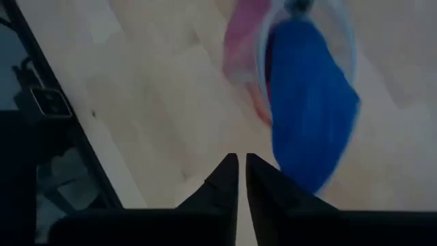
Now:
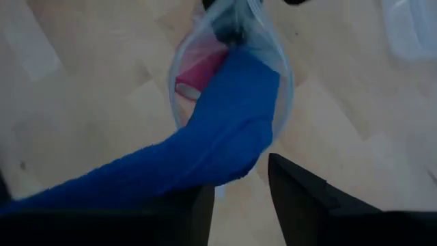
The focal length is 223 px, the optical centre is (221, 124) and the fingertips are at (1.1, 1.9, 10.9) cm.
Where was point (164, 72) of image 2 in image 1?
[216, 38]
